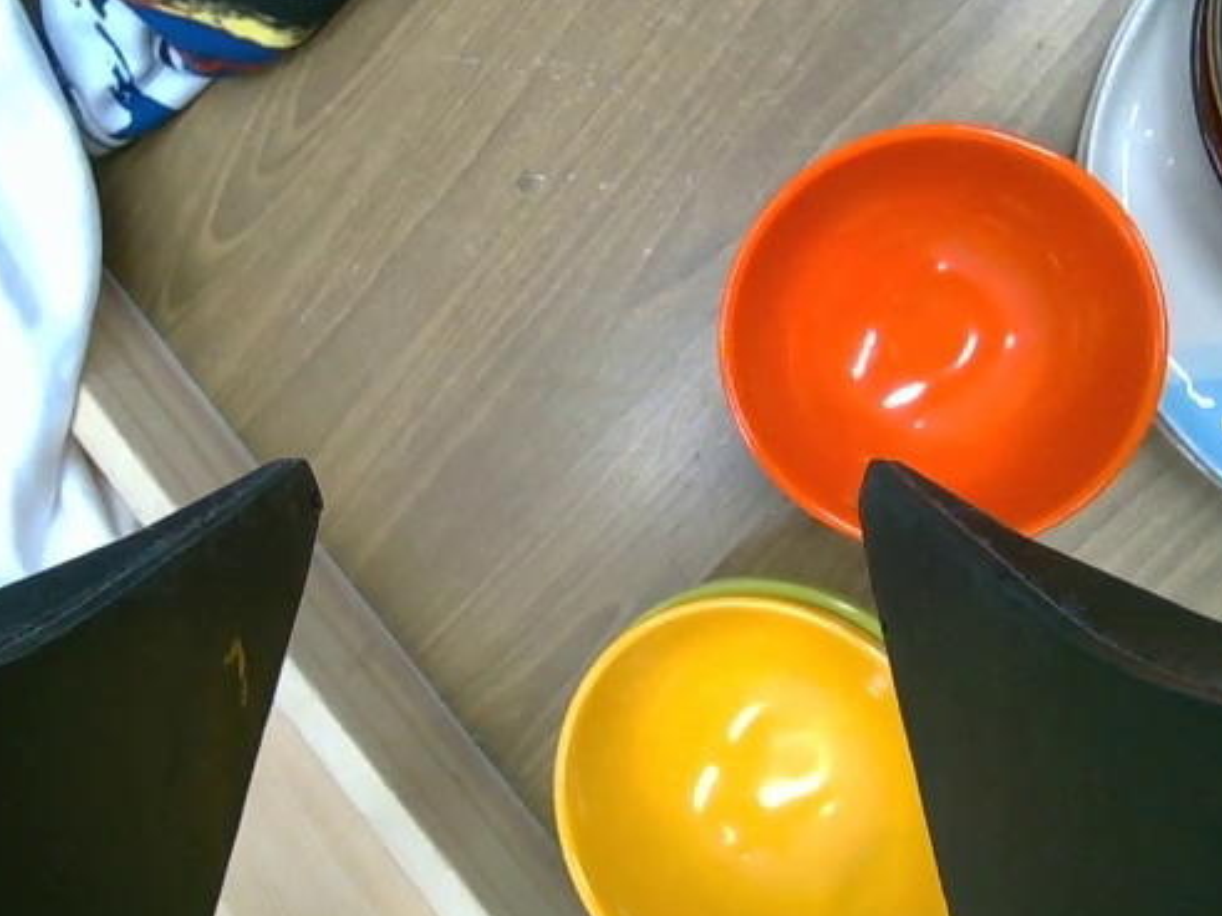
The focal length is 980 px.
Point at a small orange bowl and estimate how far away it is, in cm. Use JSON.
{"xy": [944, 297], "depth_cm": 27.6}
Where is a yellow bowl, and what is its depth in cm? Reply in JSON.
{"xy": [732, 770], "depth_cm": 28.1}
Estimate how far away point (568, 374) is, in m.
0.343
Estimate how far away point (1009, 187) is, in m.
0.254
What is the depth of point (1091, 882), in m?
0.077
